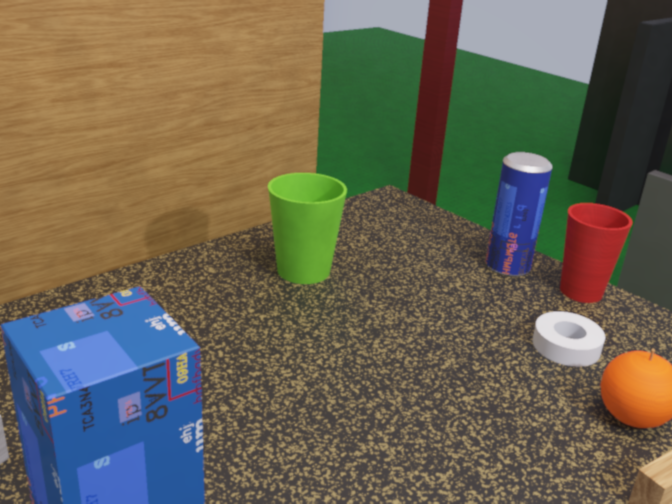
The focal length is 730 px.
Q: How far would I have to move to get from the point at (x=602, y=252) to the cup located at (x=591, y=250) in a straight line? Use millimetres. Use a full sentence.
A: The point at (x=602, y=252) and the cup located at (x=591, y=250) are 11mm apart.
Q: How far is the cup located at (x=591, y=250) from where the picture was taken? Use millimetres. Use a full sentence.
A: The camera sees the cup located at (x=591, y=250) at a depth of 751mm.
Q: Quick sanity check: the point at (x=556, y=247) more than 1500mm out from the camera? (yes/no)
A: yes
Q: Between the point at (x=274, y=137) and the point at (x=602, y=252), which is further from where the shot was taken? Use a full sentence.
A: Checking the point at (x=602, y=252) against the point at (x=274, y=137), the farther from the camera turns out to be the point at (x=274, y=137).
Q: Find how much deeper the point at (x=553, y=247) is than the point at (x=127, y=379) in this image. Use millimetres. Use a full sentence.
A: The depth gap between the point at (x=127, y=379) and the farther point at (x=553, y=247) is 2522mm.
